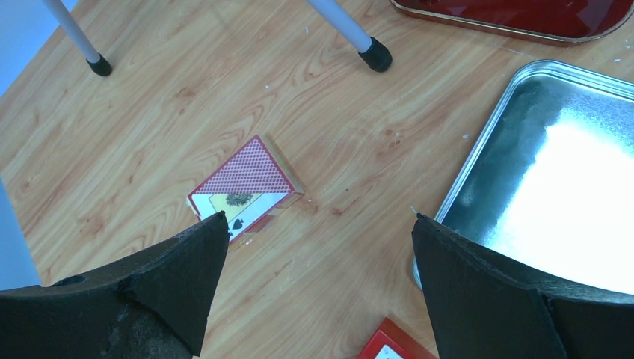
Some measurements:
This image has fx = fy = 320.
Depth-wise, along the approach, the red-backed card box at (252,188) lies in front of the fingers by 4 inches.
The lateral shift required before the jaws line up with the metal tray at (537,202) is 6 inches right.
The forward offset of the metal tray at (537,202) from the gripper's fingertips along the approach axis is 2 inches.
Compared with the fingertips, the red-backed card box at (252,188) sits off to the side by 2 inches left.
